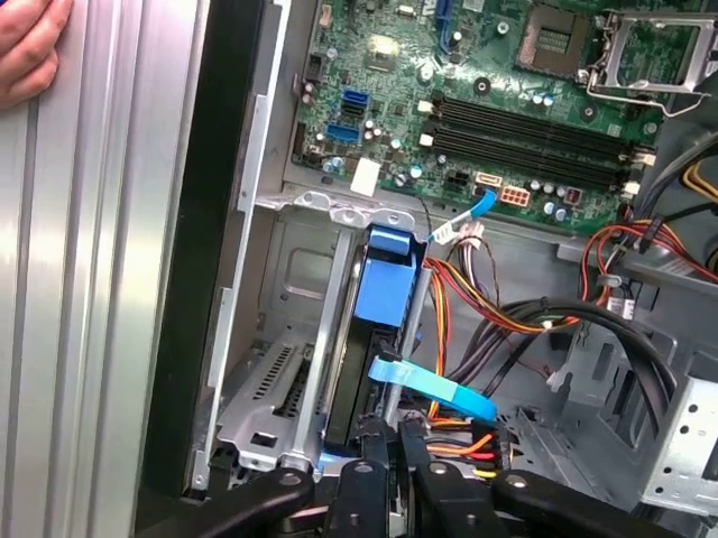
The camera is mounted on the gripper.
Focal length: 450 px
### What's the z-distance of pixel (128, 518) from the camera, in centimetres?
41.1 cm

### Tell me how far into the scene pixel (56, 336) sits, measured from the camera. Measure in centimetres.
38.1 cm

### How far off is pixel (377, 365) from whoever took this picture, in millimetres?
192 mm

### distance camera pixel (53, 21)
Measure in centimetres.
32.1 cm

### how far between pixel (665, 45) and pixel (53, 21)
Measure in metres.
0.434 m

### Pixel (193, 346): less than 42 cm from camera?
yes

